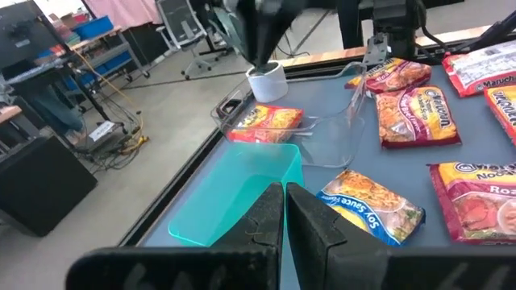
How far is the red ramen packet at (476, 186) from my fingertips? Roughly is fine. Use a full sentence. The Euclidean distance from the gripper fingertips to the red ramen packet at (476, 186) is 0.28 metres.
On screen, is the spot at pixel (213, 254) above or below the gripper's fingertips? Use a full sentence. In the image, the spot at pixel (213, 254) is below the gripper's fingertips.
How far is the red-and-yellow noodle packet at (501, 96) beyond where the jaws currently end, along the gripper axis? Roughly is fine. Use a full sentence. Along the gripper's pointing direction, the red-and-yellow noodle packet at (501, 96) lies ahead of the fingertips by 0.29 metres.
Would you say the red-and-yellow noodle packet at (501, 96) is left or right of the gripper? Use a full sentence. The side of the gripper that the red-and-yellow noodle packet at (501, 96) is on is the right.
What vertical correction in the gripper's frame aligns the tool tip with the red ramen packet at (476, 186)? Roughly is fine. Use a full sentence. The up/down move of the end effector in its own frame that lines it up with the red ramen packet at (476, 186) is 0.08 metres down.
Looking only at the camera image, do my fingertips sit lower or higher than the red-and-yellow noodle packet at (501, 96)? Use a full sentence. The fingertips are lower in the camera image.
